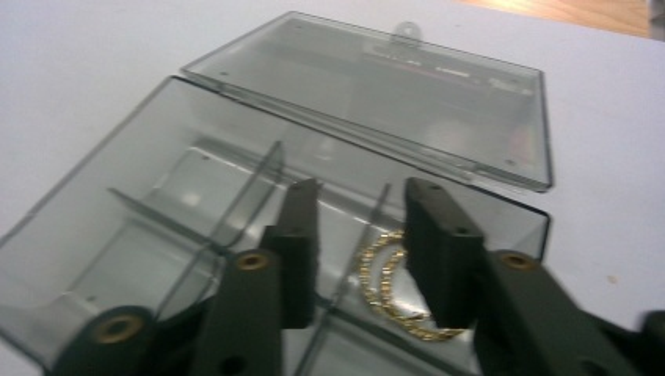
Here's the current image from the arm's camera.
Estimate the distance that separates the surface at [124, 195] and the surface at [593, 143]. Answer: About 26 centimetres.
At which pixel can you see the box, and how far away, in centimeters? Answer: [118, 212], 18 centimetres
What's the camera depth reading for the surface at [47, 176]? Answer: About 20 centimetres.
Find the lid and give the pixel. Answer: [377, 86]
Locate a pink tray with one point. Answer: No pink tray in view.
